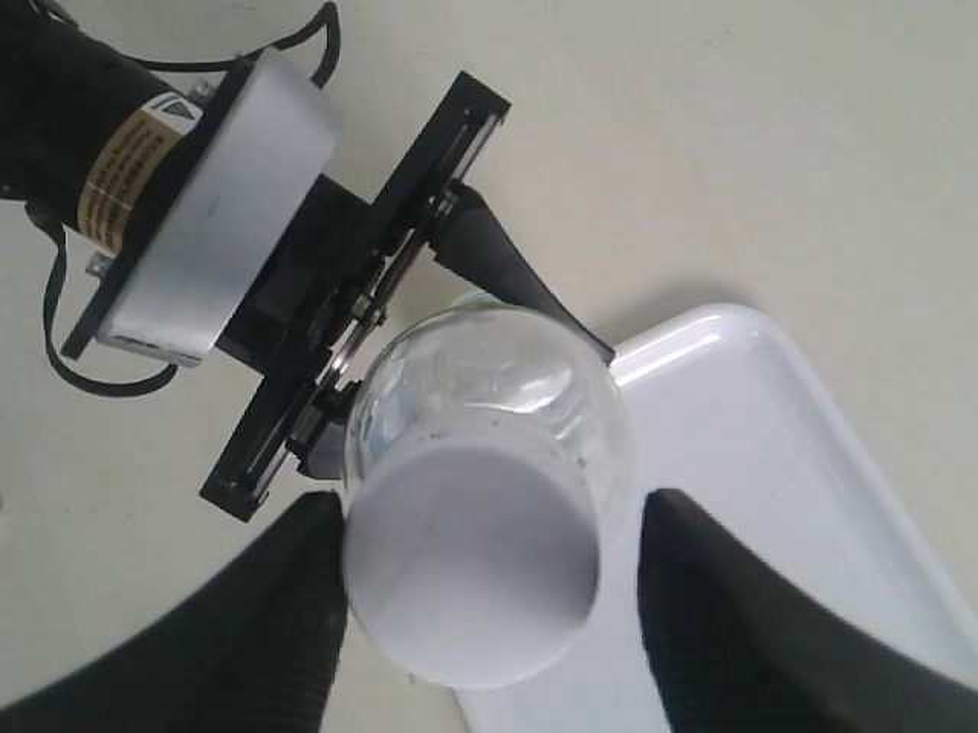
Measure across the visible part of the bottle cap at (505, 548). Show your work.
Actual size ~ 3.4 cm
Edges: (346, 548), (598, 548)
Size in the image = 598 - 346 = 252 px
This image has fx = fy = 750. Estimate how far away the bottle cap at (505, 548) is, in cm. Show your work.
Distance = focal length * actual size / size in the image = 750 * 3.4 / 252 = 10.1 cm
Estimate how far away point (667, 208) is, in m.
0.367
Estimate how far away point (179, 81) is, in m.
0.433
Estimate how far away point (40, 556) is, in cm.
36.7
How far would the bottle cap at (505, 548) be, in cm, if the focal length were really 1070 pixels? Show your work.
Distance = focal length * actual size / size in the image = 1070 * 3.4 / 252 = 14.4 cm
